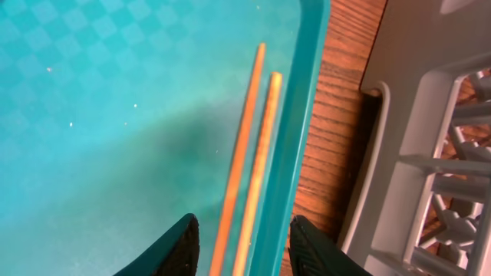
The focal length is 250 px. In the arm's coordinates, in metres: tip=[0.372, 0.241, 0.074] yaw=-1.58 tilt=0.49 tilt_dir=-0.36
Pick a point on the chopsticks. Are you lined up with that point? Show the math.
Chopsticks: pixel (245, 131)
Going straight down, the gripper lands at: (223, 190)
Gap right in the image ~ 0.016 m
Gap up in the image ~ 0.041 m
Image right, in the arm's axes = (cos(yaw), sin(yaw)) = (cos(-1.58), sin(-1.58)) = (-0.009, -1.000)
Image up, in the arm's axes = (-sin(yaw), cos(yaw)) = (1.000, -0.009)
Move = gap right * image right + gap up * image up = 0.016 * (-0.009, -1.000) + 0.041 * (1.000, -0.009) = (0.041, -0.016) m
New position = tip + move = (0.372, 0.241) + (0.041, -0.016) = (0.413, 0.225) m
Length of the move = sqrt(0.041**2 + (-0.016)**2) = 0.044 m
Lined up (within 0.02 m)? 0.044 >= 0.02, so no
